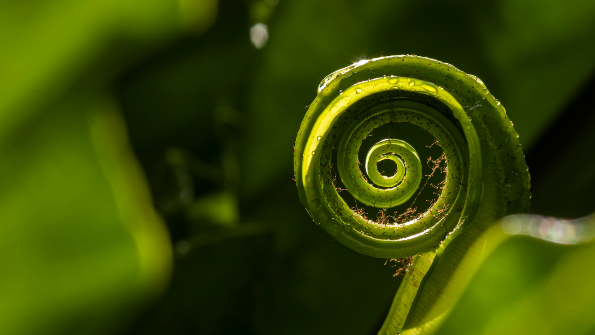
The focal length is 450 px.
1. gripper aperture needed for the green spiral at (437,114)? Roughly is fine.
35 mm
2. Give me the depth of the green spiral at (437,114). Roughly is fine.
70 mm
